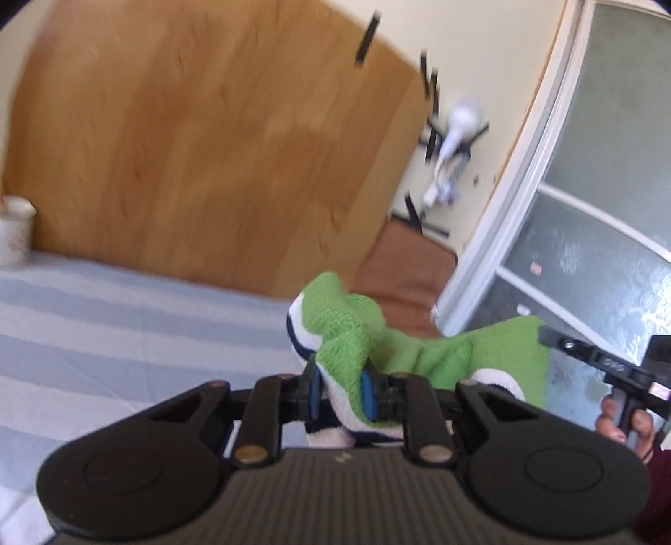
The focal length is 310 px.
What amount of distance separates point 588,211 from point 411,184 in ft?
1.62

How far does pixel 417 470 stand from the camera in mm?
55

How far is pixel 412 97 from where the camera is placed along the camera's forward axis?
540 millimetres

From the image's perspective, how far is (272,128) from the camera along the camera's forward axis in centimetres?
45.9

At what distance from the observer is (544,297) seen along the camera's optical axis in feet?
2.29

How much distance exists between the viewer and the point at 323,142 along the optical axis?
512 millimetres

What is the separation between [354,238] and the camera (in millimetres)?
649

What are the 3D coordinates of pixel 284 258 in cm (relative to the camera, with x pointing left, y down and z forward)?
(11.2, -5.7, 60.2)

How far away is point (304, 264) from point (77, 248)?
442mm

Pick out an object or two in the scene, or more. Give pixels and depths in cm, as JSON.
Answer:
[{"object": "striped pale-blue bed sheet", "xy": [109, 327], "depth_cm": 32.3}]

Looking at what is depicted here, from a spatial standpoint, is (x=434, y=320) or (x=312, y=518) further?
(x=434, y=320)

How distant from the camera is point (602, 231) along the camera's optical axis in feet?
1.91

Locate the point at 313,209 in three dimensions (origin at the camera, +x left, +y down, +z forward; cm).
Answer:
(5.4, -14.6, 57.3)

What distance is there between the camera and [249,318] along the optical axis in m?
0.52

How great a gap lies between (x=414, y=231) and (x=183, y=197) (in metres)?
0.52

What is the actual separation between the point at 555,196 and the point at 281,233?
73.2cm

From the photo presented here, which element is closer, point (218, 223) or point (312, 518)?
point (312, 518)

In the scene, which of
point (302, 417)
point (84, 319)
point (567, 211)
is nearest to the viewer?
point (302, 417)
